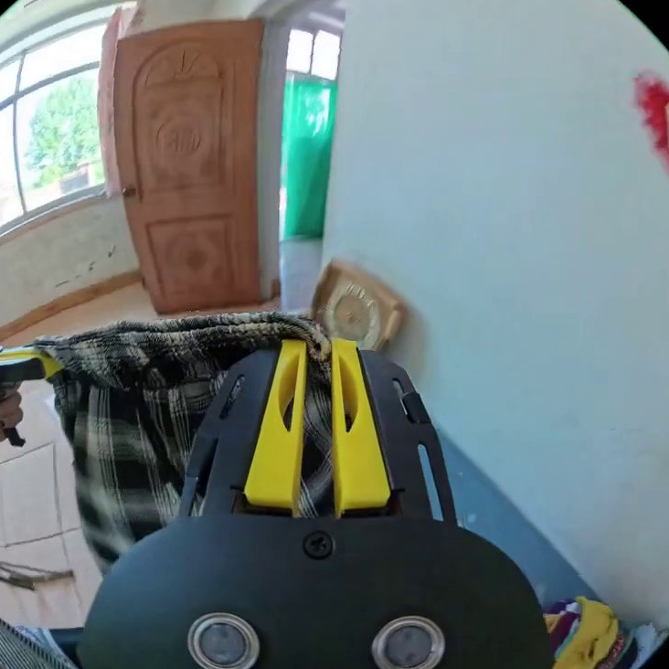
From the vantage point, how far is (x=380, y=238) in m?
0.79

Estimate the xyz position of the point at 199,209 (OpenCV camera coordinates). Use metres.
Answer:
(-0.912, -0.877, 1.507)

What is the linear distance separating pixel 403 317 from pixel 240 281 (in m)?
1.60

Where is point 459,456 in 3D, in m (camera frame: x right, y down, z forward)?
(0.390, 0.366, 0.684)

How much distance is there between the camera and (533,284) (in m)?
0.47

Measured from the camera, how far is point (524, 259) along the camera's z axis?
468 mm

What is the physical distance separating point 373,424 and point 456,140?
28.00 inches

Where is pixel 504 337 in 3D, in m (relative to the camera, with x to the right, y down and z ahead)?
(0.415, 0.003, 0.550)

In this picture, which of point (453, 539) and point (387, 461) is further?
point (387, 461)

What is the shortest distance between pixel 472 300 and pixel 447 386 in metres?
0.27

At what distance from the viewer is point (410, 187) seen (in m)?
0.64

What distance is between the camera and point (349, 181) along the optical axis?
82.2 centimetres

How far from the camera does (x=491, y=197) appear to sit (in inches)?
19.02

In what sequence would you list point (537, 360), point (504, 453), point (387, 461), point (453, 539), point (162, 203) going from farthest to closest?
1. point (162, 203)
2. point (504, 453)
3. point (537, 360)
4. point (387, 461)
5. point (453, 539)

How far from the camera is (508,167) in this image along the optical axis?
42.4 cm

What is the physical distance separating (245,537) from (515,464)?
809mm

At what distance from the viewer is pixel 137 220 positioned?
52.14 inches

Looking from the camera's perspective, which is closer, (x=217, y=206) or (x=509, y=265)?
(x=509, y=265)

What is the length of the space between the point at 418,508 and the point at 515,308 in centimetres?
61.5

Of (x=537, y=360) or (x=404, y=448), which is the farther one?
(x=537, y=360)

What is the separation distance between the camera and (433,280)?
2.230ft

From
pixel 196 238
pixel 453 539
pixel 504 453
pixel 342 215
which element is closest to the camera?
pixel 453 539

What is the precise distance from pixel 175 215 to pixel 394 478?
1.97 meters
